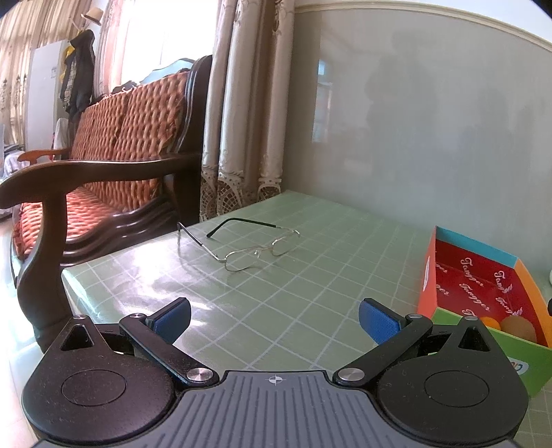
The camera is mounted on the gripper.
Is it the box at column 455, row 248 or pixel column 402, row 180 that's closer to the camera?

The box at column 455, row 248, it seems.

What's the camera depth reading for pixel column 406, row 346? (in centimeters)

The camera is 7 cm from pixel column 406, row 346.

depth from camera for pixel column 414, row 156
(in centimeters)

Roughly 49 cm.

